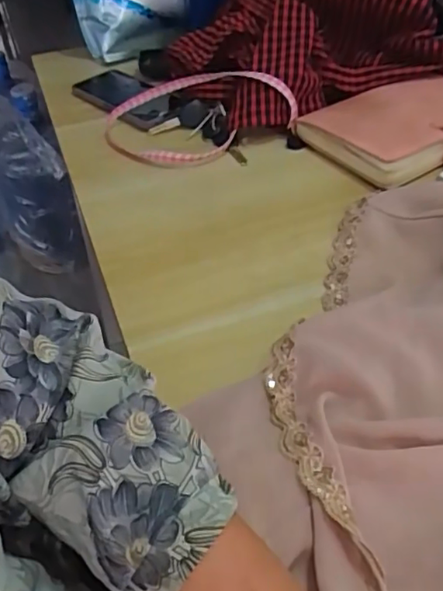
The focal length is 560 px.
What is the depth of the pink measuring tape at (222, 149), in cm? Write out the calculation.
Opposite edges: (107, 144), (292, 91)
Actual size: about 22.5 cm
Apparent size = sqrt((292 - 107)^2 + (144 - 91)^2) = 192 px
Depth = focal length * actual size / apparent size = 560 * 22.5 / 192 = 65.6 cm
